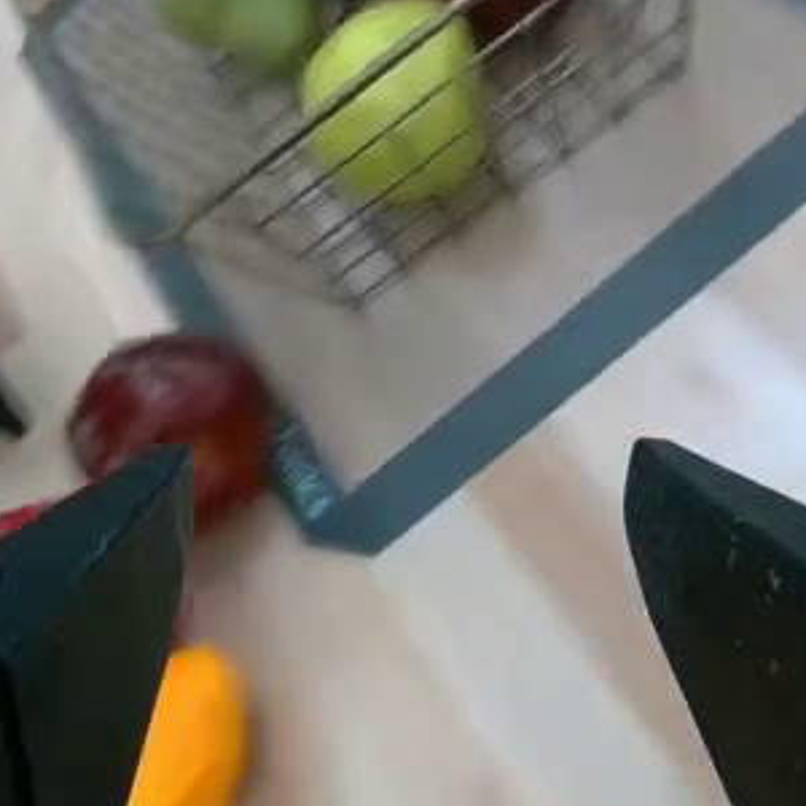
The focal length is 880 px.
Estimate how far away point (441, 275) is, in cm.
34.3
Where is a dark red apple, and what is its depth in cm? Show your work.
Location: (175, 390)
Edge pixels: (90, 378), (269, 463)
Span in the image = √((269 − 90)² + (463 − 378)²) = 198 px
True span ≈ 7.3 cm
Depth = focal length × true span ÷ span in the image = 880 × 7.3 ÷ 198 = 32.4 cm
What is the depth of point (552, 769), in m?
0.262
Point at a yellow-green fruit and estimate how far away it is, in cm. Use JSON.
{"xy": [433, 146], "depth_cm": 30.9}
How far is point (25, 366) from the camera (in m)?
0.430
